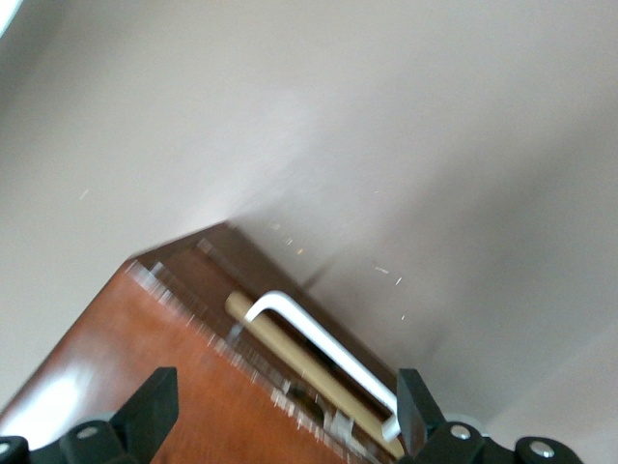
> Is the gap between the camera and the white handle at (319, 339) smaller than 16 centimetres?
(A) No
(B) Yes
(A)
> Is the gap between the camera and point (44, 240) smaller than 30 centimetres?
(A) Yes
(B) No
(B)
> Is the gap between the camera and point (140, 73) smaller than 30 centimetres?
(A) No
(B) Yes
(A)
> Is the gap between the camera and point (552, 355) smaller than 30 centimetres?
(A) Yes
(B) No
(B)
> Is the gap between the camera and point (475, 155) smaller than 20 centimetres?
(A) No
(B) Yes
(A)
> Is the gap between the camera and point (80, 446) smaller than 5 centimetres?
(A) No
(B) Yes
(A)
